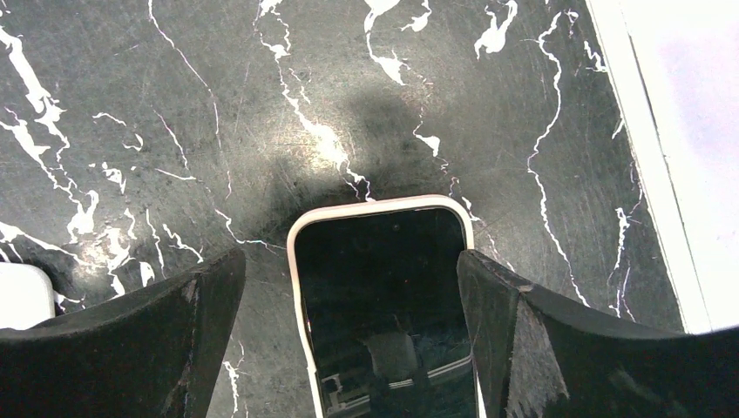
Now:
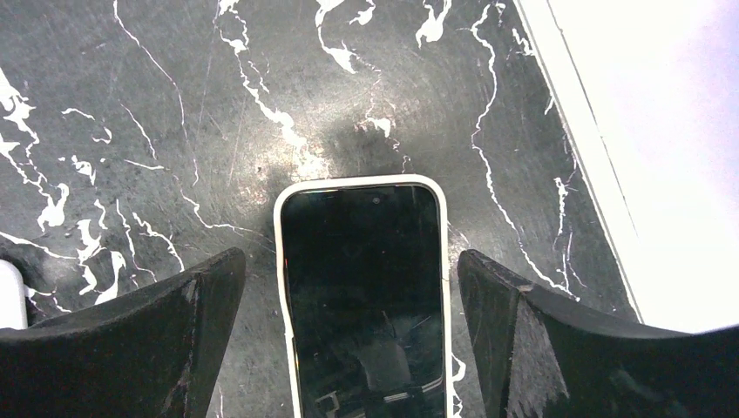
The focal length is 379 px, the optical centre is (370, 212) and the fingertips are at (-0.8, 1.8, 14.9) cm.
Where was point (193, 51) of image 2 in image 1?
[230, 56]
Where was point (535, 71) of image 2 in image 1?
[605, 90]
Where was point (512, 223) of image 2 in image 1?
[565, 254]
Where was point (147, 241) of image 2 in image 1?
[177, 254]
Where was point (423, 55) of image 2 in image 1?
[481, 68]
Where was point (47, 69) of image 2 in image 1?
[79, 70]
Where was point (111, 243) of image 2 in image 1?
[140, 253]
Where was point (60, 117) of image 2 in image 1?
[91, 121]
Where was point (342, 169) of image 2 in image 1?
[383, 189]
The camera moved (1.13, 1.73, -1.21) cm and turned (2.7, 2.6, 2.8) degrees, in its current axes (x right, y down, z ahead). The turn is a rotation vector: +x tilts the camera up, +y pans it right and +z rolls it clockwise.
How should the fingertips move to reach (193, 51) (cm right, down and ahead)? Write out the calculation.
In image 1: (230, 56)
Lens distortion: small
Corrected for the turn = (230, 56) rotated by (-2.7, -2.6, -2.8) degrees = (206, 81)
Shift in y = 81 - 51 = 30 px
Pixels from centre = 81 - 212 = -131 px
Depth = (focal length · move down - pixels from centre · move ahead) / shift = (379 · 1.73 - (-131) · (-1.21)) / 30 = (655.67 - 158.51) / 30 = 497.16 / 30 = 16.6 cm
Right of the camera = (x - centre x) · depth / focal length = (193 - 370) · 16.6 / 379 = -7.8 cm
Down from the camera = (y - centre y) · depth / focal length = (51 - 212) · 16.6 / 379 = -7.1 cm
From the fingertips = (right, down, depth) - fingertips = (-7.8, -7.1, 16.6) - (-0.8, 1.8, 14.9) = (-7.0, -8.9, 1.7) cm
Between the fingers? no
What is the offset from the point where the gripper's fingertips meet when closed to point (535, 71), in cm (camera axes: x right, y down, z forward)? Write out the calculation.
In image 1: (605, 90)
Lens distortion: small
Corrected for the turn = (605, 90) rotated by (-2.7, -2.6, -2.8) degrees = (573, 102)
Shift in x = 573 - 535 = 38 px
Pixels from centre = 573 - 370 = 203 px
Depth = (focal length · move right - pixels from centre · move ahead) / shift = (379 · 1.13 - 203 · (-1.21)) / 38 = (428.27 - (-245.63)) / 38 = 673.9 / 38 = 17.7 cm
Right of the camera = (x - centre x) · depth / focal length = (535 - 370) · 17.7 / 379 = 7.7 cm
Down from the camera = (y - centre y) · depth / focal length = (71 - 212) · 17.7 / 379 = -6.6 cm
From the fingertips = (right, down, depth) - fingertips = (7.7, -6.6, 17.7) - (-0.8, 1.8, 14.9) = (8.5, -8.4, 2.8) cm
Between the fingers? no
